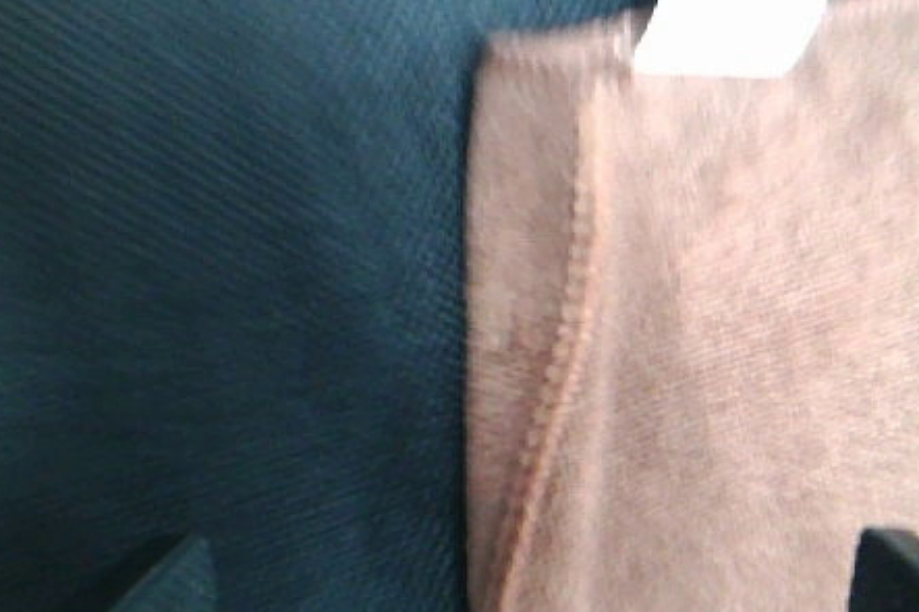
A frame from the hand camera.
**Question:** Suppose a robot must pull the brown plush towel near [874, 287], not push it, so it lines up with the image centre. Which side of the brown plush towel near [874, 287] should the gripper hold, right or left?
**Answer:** left

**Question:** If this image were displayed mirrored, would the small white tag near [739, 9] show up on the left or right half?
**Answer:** left

